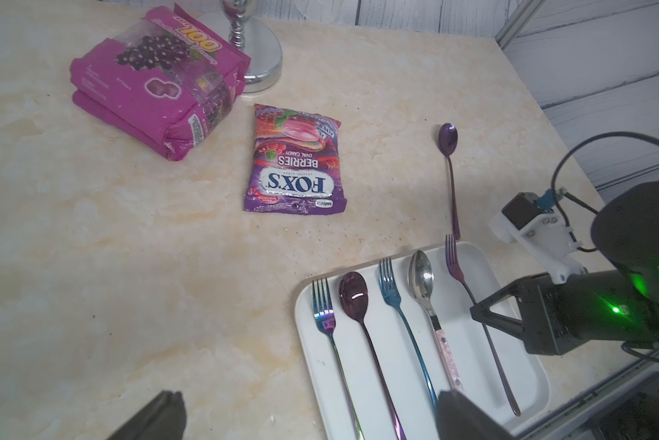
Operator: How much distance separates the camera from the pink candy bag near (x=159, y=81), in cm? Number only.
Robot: 29.3
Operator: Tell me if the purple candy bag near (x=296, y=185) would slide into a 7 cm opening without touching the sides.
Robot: No
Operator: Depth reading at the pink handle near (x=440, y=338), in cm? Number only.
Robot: 32.8
